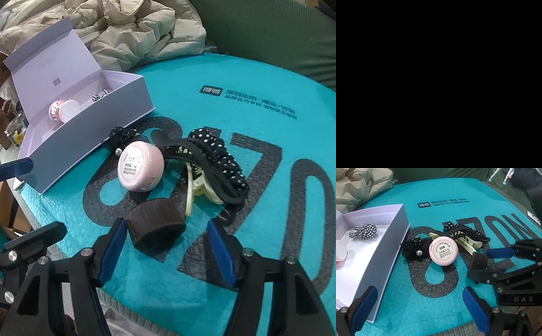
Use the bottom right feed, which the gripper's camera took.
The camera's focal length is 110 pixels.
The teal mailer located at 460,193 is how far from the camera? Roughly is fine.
41cm

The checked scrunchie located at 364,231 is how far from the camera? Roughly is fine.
21cm

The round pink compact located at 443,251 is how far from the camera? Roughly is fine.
18cm

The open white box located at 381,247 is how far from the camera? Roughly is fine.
15cm

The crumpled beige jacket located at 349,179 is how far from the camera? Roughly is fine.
27cm

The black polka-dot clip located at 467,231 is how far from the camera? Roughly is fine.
20cm

